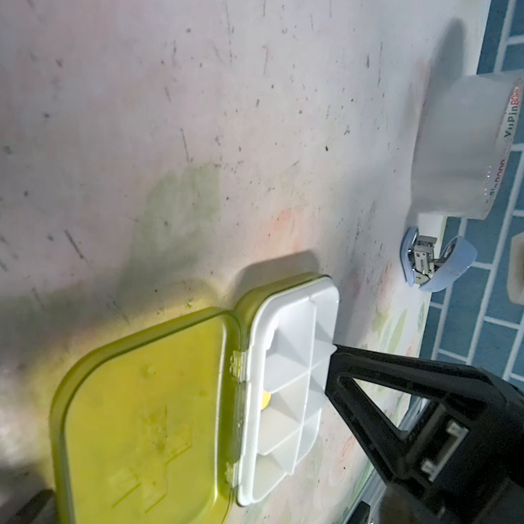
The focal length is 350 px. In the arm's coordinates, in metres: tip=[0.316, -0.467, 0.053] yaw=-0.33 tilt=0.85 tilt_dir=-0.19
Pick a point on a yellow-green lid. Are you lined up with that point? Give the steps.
Yellow-green lid: pixel (143, 407)
Spot straight below the gripper: (146, 432)
Gap right in the image ≈ 0.000 m
Gap up in the image ≈ 0.009 m
Image right, in the arm's axes = (cos(yaw), sin(yaw)) = (cos(-0.33), sin(-0.33)) = (0.946, -0.324)
Image up, in the arm's axes = (-sin(yaw), cos(yaw)) = (0.324, 0.946)
Move = gap right × image right + gap up × image up = 0.000 × (0.946, -0.324) + 0.009 × (0.324, 0.946) = (0.003, 0.009) m
Goal = tip + move = (0.316, -0.467) + (0.003, 0.009) = (0.319, -0.458) m
Length of the move = √(0.003² + 0.009²) = 0.009 m
Lined up (within 0.02 m)? 0.009 < 0.02, so yes
